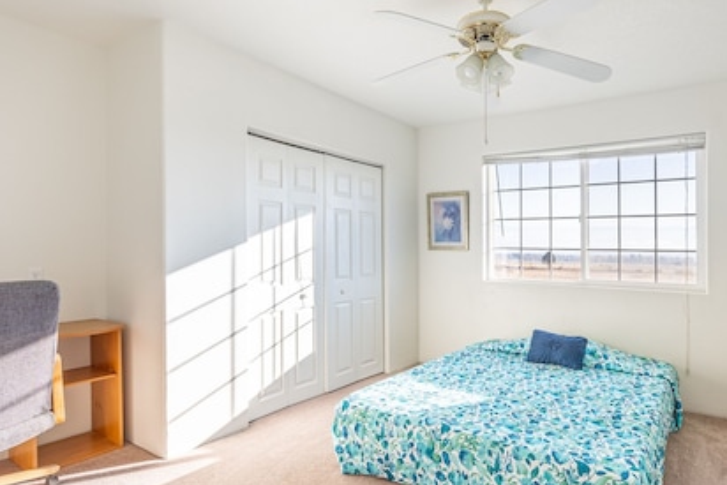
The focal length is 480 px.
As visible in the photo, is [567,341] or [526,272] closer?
[567,341]

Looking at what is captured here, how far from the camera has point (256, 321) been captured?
3.64 meters

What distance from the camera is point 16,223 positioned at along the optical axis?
319 cm

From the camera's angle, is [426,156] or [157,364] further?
[426,156]

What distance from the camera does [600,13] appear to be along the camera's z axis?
8.44 ft

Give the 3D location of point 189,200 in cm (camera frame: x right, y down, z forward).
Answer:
(-106, -26, 320)

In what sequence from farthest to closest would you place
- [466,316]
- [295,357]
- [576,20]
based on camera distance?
[466,316] > [295,357] > [576,20]

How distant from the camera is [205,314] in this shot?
3.26m

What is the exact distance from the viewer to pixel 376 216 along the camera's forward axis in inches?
187

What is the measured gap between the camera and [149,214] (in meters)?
3.18

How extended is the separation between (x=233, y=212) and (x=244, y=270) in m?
0.41

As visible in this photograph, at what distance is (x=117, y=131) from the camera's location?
345 cm

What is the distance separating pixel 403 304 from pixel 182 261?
2412mm

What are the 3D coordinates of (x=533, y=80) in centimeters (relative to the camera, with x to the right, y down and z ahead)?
(131, -123, 359)

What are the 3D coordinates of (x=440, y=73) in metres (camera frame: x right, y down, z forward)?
(0.58, -1.24, 3.57)

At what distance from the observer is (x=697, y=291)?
136 inches

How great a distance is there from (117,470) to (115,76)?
247 cm

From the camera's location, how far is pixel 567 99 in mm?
3987

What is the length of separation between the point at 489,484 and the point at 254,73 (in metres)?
3.02

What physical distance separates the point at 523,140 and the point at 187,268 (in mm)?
3063

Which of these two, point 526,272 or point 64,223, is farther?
point 526,272

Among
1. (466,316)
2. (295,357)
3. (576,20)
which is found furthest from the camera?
(466,316)

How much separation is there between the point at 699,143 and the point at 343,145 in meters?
2.89
